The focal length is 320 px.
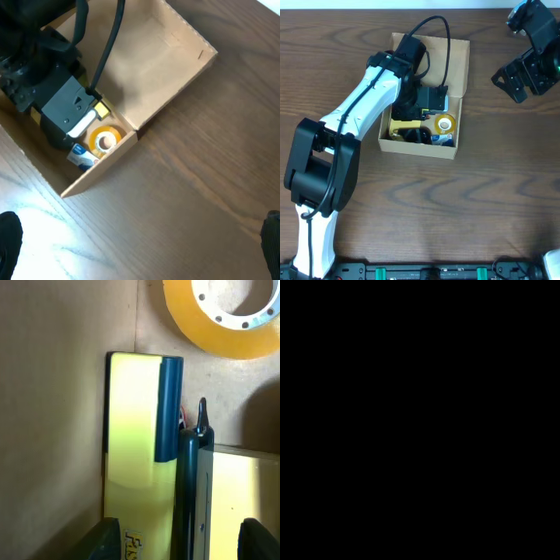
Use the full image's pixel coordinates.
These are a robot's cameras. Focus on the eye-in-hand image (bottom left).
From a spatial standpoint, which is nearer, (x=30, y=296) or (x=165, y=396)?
(x=30, y=296)

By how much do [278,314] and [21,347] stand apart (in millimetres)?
85

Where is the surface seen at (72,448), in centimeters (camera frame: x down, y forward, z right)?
(0.8, 9.1, -1.8)

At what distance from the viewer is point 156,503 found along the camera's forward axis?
4.15 inches

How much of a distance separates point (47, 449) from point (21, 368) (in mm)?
21

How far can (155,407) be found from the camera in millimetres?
97

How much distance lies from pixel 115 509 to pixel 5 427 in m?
0.056

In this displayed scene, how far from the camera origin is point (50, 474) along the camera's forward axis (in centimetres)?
8.1

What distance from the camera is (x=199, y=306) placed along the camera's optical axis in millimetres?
110

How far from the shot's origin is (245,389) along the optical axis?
126 millimetres

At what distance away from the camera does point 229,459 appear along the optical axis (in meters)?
0.123

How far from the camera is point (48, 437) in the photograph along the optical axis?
80 mm

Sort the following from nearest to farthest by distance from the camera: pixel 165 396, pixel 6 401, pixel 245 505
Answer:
pixel 6 401 < pixel 165 396 < pixel 245 505

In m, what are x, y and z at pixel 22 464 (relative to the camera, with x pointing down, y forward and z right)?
(0.010, 0.071, -0.025)

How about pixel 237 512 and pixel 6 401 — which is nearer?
pixel 6 401

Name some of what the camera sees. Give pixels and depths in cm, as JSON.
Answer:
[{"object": "black pen", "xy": [190, 481], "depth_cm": 10.9}]

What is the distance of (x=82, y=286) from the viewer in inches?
3.46
